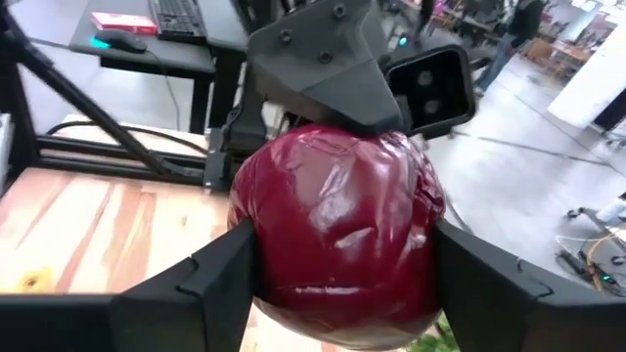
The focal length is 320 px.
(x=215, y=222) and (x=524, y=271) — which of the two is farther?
(x=215, y=222)

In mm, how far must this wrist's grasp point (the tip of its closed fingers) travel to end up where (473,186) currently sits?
3161

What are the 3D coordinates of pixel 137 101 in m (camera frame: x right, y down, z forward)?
(-1.257, -0.545, 2.239)

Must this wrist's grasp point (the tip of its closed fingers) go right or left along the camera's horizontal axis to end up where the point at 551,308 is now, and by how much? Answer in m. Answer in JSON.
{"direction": "right", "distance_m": 0.031}

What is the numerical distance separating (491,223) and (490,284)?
285.4 centimetres

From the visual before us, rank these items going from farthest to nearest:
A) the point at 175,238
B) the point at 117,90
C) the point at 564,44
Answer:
the point at 564,44, the point at 117,90, the point at 175,238

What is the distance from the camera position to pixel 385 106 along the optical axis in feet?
0.328

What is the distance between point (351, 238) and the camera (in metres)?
0.088

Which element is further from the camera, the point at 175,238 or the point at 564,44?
the point at 564,44

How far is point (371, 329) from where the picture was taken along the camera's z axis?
0.296ft

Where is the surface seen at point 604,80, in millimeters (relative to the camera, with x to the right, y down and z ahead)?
(4116, -1374, 4446)

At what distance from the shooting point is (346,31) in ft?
0.430

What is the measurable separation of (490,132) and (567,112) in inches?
74.09

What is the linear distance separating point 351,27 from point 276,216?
3.42 inches

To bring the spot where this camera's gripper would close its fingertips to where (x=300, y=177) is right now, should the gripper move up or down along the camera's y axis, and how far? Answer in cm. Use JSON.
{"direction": "up", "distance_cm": 1.9}

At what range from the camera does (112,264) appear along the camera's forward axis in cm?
47.7

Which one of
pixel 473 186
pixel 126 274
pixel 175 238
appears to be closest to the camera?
pixel 126 274

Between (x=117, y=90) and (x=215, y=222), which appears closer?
(x=215, y=222)

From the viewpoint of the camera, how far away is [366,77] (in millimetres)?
110

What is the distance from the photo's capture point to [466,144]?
3.595 m

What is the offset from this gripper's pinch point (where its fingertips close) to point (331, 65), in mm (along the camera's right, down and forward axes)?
(-4, -62, 13)

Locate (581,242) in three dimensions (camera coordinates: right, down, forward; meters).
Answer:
(2.308, 0.563, 2.707)

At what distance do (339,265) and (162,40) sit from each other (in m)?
1.117

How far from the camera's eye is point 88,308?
0.115ft

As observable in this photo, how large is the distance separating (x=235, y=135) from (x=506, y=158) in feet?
12.776

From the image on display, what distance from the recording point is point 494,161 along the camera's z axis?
346.5 cm

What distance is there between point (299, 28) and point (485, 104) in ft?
18.197
